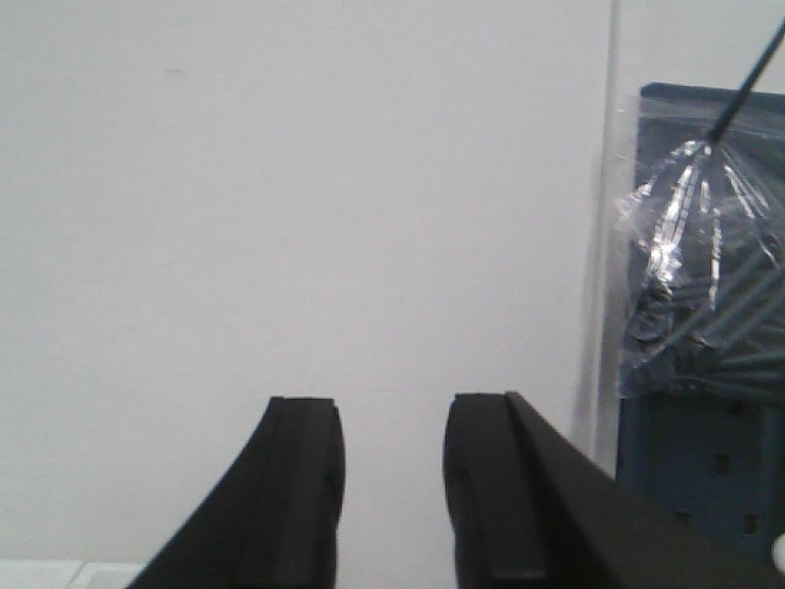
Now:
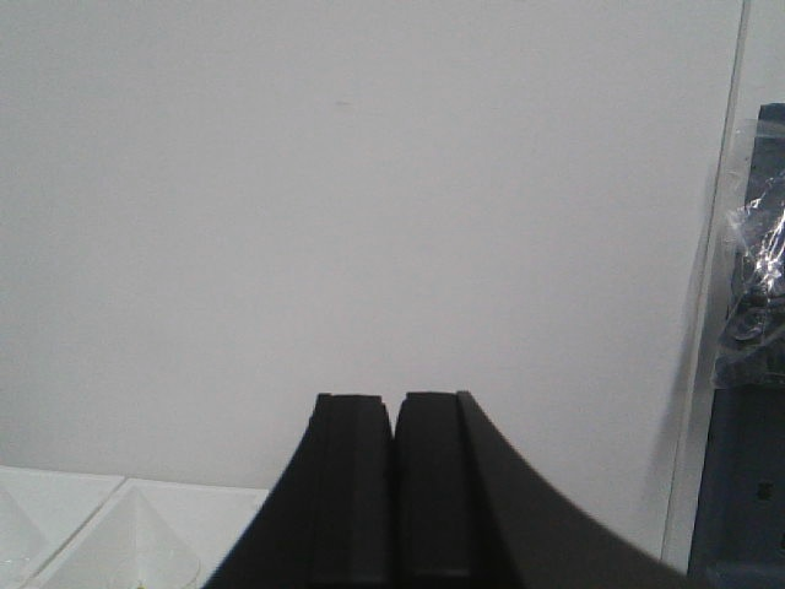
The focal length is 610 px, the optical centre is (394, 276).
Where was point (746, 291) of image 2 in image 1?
[644, 284]
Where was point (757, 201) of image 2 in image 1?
[647, 186]
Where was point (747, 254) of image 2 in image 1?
[642, 243]
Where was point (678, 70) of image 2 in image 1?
[553, 48]
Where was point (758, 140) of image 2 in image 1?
[641, 120]
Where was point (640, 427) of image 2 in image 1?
hidden
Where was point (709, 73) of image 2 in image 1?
[585, 51]
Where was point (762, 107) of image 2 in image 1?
[642, 88]
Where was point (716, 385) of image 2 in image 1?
[622, 395]
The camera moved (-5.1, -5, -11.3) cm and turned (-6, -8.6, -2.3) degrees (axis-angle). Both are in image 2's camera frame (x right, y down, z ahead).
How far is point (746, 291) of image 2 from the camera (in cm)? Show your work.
In image 1: (644, 284)
Lens distortion: small
With the camera's turn undone = (644, 284) rotated by (6, 8.6, 2.3) degrees = (761, 231)
Shift in y = 231 − 291 = -60 px
Pixels from centre = 231 − 276 = -45 px
Depth = (focal length × move down − pixels from centre × move ahead) / shift = (610 × (-5) − (-45) × (-11.3)) / (-60) = (-3050 − 508.5) / (-60) = -3558.5 / (-60) = 59.3 cm
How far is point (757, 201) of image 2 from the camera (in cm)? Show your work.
In image 1: (647, 186)
Lens distortion: small
With the camera's turn undone = (647, 186) rotated by (6, 8.6, 2.3) degrees = (775, 123)
Shift in y = 123 − 201 = -78 px
Pixels from centre = 123 − 276 = -153 px
Depth = (focal length × move down − pixels from centre × move ahead) / shift = (610 × (-5) − (-153) × (-11.3)) / (-78) = (-3050 − 1728.9) / (-78) = -4778.9 / (-78) = 61.3 cm
